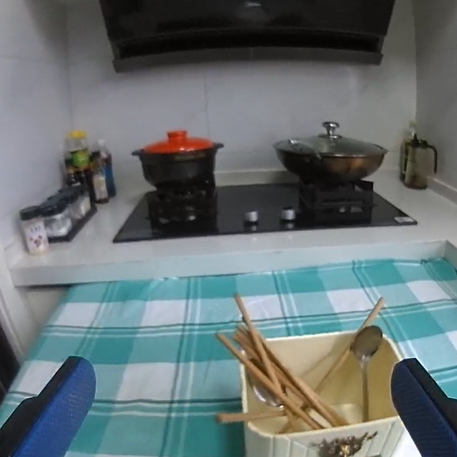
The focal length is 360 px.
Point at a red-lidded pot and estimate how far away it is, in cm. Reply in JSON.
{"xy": [181, 159], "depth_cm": 86.0}
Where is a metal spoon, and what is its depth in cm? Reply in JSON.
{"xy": [366, 341], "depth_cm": 35.0}
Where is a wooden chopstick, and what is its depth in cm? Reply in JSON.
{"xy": [251, 367], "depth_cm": 33.6}
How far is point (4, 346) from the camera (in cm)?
71.7
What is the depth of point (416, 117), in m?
1.146
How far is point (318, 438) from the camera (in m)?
0.259
